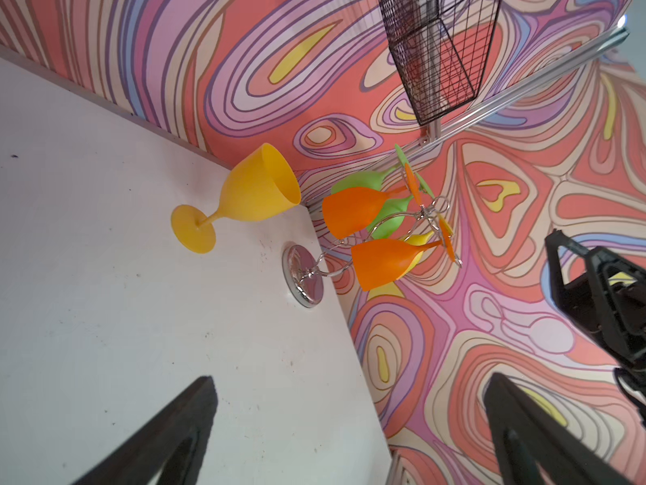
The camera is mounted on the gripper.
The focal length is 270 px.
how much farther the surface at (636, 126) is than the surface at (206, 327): 21.4 cm
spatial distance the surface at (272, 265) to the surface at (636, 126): 93.1 cm
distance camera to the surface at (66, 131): 32.9 cm
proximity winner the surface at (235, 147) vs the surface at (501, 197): the surface at (235, 147)
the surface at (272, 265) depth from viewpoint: 58.1 cm
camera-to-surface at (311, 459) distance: 45.1 cm
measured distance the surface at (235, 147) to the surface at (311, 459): 56.4 cm
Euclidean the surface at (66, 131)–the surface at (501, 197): 86.9 cm
